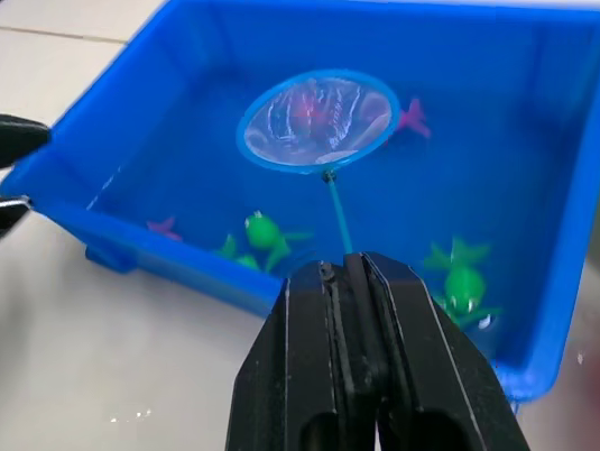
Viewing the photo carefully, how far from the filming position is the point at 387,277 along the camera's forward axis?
0.074 metres

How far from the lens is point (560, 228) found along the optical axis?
0.164 metres

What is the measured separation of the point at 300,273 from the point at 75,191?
239 millimetres

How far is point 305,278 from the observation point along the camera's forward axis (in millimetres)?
77

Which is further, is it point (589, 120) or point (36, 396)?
point (36, 396)

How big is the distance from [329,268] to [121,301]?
0.251m

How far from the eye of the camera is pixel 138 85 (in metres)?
0.297

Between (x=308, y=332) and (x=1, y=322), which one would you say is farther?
(x=1, y=322)

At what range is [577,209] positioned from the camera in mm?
162

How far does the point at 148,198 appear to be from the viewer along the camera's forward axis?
0.303 m

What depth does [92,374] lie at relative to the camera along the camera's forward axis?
271 mm

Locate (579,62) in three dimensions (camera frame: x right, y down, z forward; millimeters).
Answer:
(144, -84, 221)

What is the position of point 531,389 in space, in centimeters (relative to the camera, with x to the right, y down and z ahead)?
(7.2, 5.1, 13.1)

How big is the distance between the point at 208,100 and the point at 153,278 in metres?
0.142

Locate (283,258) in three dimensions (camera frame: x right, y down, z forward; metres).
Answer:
(-0.009, 0.019, 0.251)

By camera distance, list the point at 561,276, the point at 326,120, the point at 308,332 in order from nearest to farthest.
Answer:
the point at 308,332 → the point at 561,276 → the point at 326,120

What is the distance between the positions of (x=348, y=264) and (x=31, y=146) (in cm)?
19.8

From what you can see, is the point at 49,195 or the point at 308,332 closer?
the point at 308,332

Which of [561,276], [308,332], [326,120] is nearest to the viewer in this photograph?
[308,332]

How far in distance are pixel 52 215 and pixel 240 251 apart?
106 millimetres

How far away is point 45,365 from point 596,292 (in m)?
0.323

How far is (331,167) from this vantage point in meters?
0.199

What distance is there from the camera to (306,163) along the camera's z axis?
198 mm
